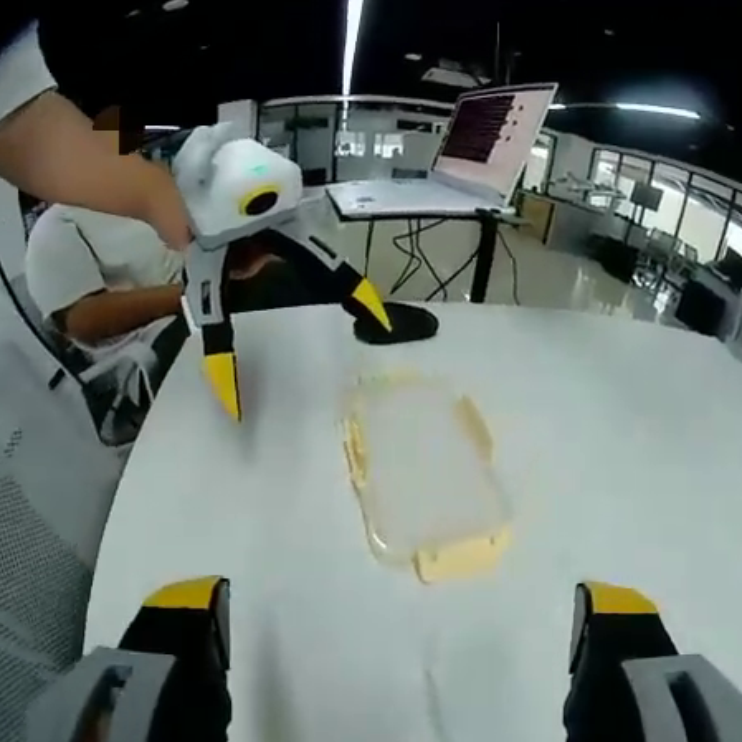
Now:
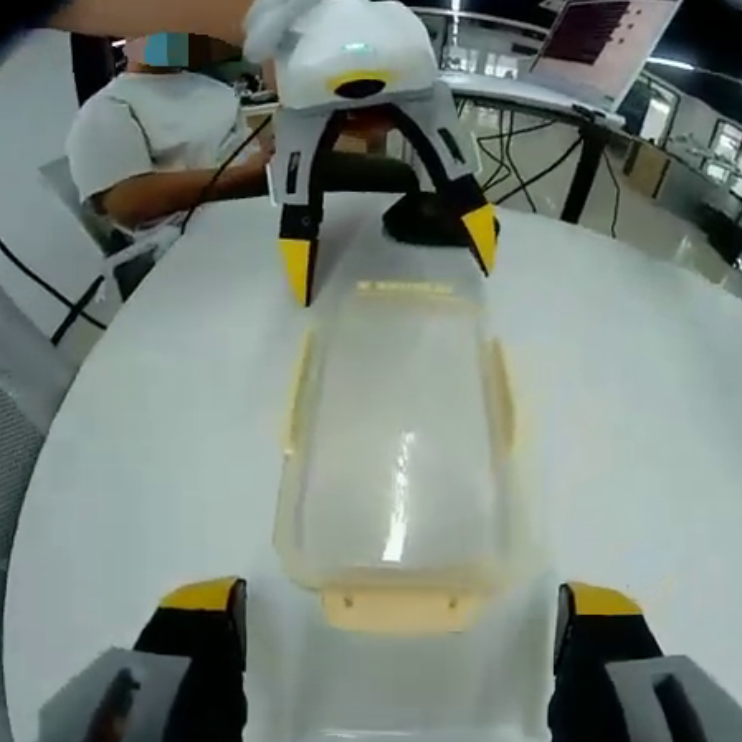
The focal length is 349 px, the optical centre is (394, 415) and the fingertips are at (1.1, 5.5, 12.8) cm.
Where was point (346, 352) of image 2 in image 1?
[369, 424]
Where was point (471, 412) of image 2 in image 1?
[463, 444]
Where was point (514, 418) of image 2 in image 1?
[490, 442]
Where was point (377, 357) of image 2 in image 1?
[391, 424]
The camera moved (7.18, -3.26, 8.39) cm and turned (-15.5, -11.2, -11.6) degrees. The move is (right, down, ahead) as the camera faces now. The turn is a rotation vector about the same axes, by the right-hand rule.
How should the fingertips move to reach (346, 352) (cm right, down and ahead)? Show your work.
Same point in image 1: (369, 424)
Lens distortion: small
With the camera's turn undone = (369, 424) rotated by (15.5, 11.2, 11.6) degrees = (446, 330)
Shift in x = 446 - 346 = 100 px
Pixels from centre = 446 - 394 = 52 px
Depth = (focal length * move right - pixels from centre * move ahead) / shift = (349 * 7.18 - 52 * 8.39) / 100 = (2505.82 - 436.28) / 100 = 2069.54 / 100 = 20.7 cm
Right of the camera = (x - centre x) * depth / focal length = (346 - 394) * 20.7 / 349 = -2.8 cm
Down from the camera = (y - centre y) * depth / focal length = (352 - 415) * 20.7 / 349 = -3.7 cm
From the fingertips = (right, down, depth) - fingertips = (-2.8, -3.7, 20.7) - (1.1, 5.5, 12.8) = (-3.9, -9.2, 7.9) cm
Between the fingers? no
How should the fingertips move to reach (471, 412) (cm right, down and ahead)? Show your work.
Same point in image 1: (463, 444)
Lens distortion: small
With the camera's turn undone = (463, 444) rotated by (15.5, 11.2, 11.6) degrees = (541, 370)
Shift in x = 541 - 471 = 70 px
Pixels from centre = 541 - 394 = 147 px
Depth = (focal length * move right - pixels from centre * move ahead) / shift = (349 * 7.18 - 147 * 8.39) / 70 = (2505.82 - 1233.33) / 70 = 1272.49 / 70 = 18.2 cm
Right of the camera = (x - centre x) * depth / focal length = (471 - 394) * 18.2 / 349 = 4.0 cm
Down from the camera = (y - centre y) * depth / focal length = (412 - 415) * 18.2 / 349 = -0.2 cm
From the fingertips = (right, down, depth) - fingertips = (4.0, -0.2, 18.2) - (1.1, 5.5, 12.8) = (2.9, -5.7, 5.4) cm
Between the fingers? no
